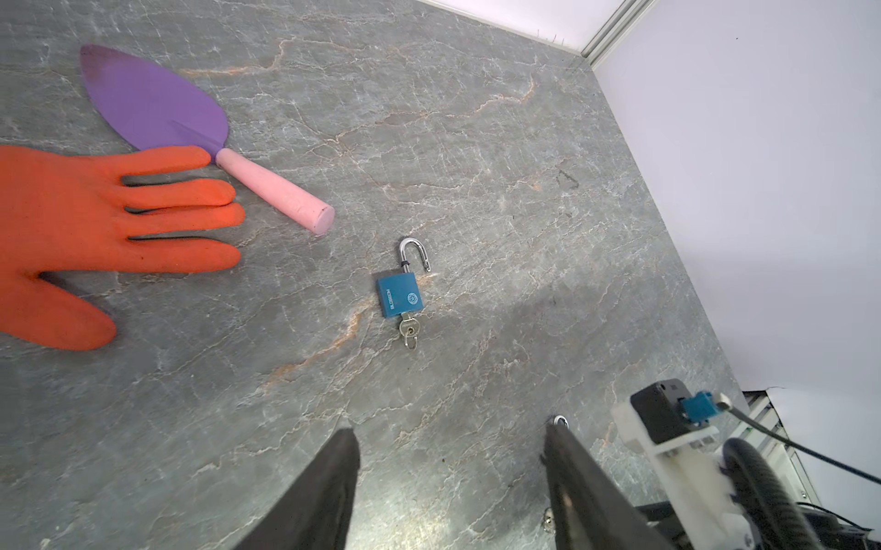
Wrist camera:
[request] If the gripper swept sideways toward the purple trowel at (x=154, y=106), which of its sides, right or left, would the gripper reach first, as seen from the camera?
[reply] right
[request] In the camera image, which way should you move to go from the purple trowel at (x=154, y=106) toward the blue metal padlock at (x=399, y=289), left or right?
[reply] right
